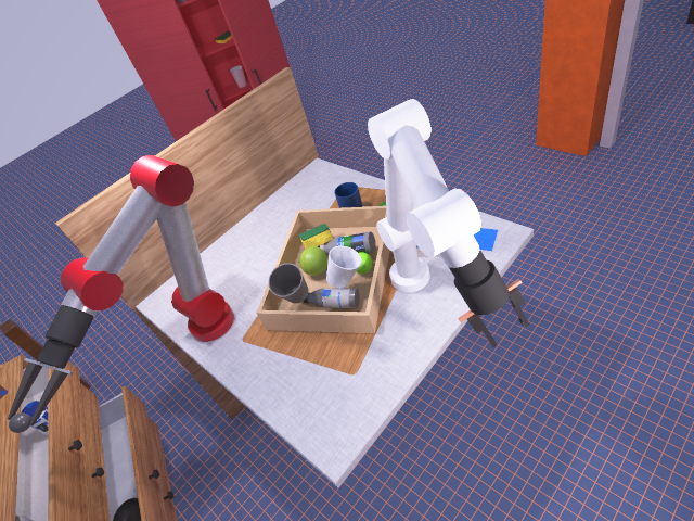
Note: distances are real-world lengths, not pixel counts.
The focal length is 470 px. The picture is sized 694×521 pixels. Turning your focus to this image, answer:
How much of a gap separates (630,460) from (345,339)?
3.595ft

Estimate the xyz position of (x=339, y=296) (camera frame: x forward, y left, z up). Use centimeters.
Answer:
(121.3, 1.8, -9.4)

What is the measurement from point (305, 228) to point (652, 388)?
4.450 ft

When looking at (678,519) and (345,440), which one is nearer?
(345,440)

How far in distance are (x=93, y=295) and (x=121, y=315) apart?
167.9 cm

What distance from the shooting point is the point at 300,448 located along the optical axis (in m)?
1.01

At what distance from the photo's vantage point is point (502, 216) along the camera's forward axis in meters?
2.43

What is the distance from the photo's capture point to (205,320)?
4.017 ft

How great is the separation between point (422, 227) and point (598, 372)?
4.627ft

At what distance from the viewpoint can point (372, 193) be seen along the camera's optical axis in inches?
61.48

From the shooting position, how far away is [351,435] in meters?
1.00

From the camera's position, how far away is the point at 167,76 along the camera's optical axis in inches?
100.22

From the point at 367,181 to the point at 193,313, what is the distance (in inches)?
29.29

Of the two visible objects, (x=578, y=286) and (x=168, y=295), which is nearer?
(x=168, y=295)

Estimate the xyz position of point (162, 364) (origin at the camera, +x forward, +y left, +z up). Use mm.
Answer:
(2275, 898, -503)

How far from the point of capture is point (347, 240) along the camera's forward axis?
131.7 cm

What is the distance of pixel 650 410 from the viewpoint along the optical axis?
1.62 metres

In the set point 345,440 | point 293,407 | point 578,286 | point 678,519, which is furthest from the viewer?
point 578,286

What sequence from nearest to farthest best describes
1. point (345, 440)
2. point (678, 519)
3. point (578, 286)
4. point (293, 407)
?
point (345, 440) → point (293, 407) → point (678, 519) → point (578, 286)

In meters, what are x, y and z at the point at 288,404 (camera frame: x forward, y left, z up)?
(1.090, 0.135, -0.334)

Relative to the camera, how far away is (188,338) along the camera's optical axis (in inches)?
51.42

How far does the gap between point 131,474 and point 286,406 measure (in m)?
0.83

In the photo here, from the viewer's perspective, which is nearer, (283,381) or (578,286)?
(283,381)
